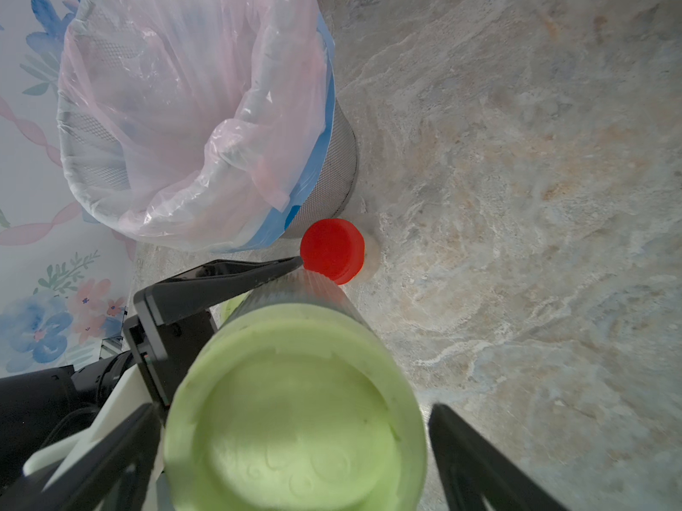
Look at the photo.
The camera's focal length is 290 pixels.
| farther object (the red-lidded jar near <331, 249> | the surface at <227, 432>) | red-lidded jar near <331, 249> |
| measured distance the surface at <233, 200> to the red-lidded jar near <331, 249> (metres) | 0.134 |
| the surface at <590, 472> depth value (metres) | 0.348 |
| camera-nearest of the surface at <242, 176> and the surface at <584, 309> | surface at <242, 176> |
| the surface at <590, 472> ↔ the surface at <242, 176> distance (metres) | 0.451 |
